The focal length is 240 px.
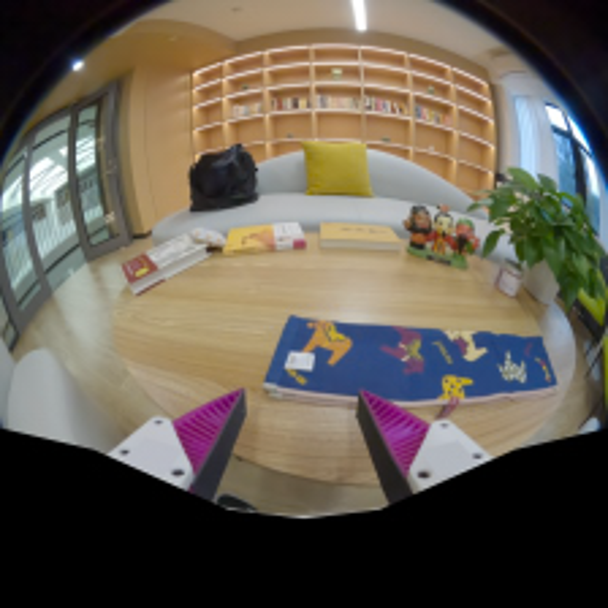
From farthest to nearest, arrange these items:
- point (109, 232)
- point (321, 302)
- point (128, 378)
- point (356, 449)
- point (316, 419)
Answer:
point (109, 232)
point (128, 378)
point (321, 302)
point (316, 419)
point (356, 449)

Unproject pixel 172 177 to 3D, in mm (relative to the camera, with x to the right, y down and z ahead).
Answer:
(-1557, -1479, 2185)

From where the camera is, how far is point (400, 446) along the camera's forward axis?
0.285 ft

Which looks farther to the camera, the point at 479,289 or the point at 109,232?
the point at 109,232

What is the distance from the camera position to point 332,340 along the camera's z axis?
322 mm

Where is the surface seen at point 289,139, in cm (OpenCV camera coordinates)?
(-18.3, -195.6, 235.0)

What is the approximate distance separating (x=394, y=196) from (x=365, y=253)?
1.08 metres

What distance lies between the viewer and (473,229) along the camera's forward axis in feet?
1.53

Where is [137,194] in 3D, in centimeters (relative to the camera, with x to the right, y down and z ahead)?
(-171.4, -111.7, 176.9)

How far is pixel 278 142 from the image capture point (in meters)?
2.39

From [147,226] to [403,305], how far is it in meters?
2.62

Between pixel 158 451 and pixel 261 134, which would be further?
pixel 261 134

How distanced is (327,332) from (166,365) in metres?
0.24

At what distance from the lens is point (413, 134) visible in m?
2.00

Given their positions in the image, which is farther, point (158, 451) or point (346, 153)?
point (346, 153)

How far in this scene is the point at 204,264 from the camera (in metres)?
0.52

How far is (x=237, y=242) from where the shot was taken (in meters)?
0.57

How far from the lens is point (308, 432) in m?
0.22

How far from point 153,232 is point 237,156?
599 mm

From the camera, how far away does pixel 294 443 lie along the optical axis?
21.1 cm

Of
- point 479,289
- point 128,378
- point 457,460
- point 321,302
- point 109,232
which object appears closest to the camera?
point 457,460

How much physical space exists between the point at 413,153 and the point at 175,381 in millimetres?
3041

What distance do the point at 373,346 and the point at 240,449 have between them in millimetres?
212
